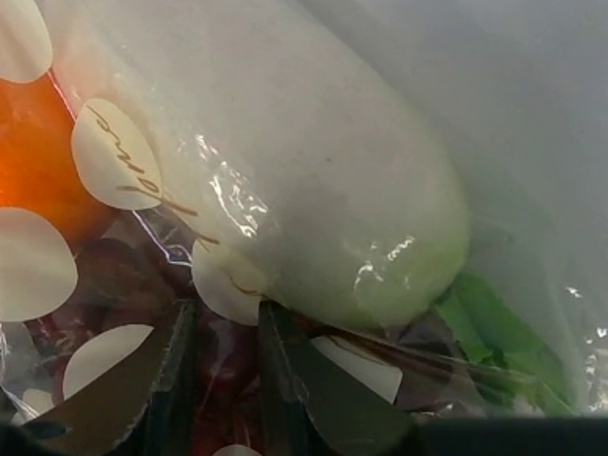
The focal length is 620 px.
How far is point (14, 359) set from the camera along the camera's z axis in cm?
13.5

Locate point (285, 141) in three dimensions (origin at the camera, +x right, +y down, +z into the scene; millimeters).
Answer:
(-4, -17, 123)

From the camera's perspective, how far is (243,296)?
13.2 cm

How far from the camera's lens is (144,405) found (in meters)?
0.084

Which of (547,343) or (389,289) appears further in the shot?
(547,343)

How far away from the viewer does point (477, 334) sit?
0.476 ft

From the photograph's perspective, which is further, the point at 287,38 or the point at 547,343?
the point at 547,343

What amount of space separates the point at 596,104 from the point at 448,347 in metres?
0.062

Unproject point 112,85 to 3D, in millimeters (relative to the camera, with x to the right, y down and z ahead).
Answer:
(-42, -31, 129)

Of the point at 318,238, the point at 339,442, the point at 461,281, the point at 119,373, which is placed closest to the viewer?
the point at 339,442

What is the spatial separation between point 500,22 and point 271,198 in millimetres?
69

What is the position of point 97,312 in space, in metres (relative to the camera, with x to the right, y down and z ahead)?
(-0.047, 0.019, 0.135)

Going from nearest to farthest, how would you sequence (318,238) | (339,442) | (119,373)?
(339,442), (119,373), (318,238)

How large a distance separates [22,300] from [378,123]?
86 millimetres

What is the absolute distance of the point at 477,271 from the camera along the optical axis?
0.538ft

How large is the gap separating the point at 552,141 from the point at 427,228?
43 mm

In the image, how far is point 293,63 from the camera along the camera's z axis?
0.129 metres

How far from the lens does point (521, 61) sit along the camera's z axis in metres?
0.145

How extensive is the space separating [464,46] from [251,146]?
61 millimetres

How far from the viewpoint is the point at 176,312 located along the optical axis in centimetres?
13.1

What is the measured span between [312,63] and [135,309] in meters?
0.066

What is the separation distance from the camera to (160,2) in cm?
13.1

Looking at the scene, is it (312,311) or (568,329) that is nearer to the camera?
(312,311)
